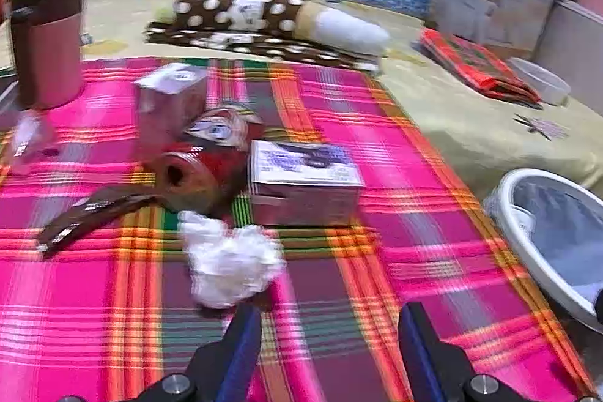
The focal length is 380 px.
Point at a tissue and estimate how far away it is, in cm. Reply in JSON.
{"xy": [233, 267], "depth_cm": 17.8}
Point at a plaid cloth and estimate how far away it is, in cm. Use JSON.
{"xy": [467, 59], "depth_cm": 92.7}
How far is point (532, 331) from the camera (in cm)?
22.8
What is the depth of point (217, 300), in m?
0.184
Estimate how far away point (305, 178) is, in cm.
23.8
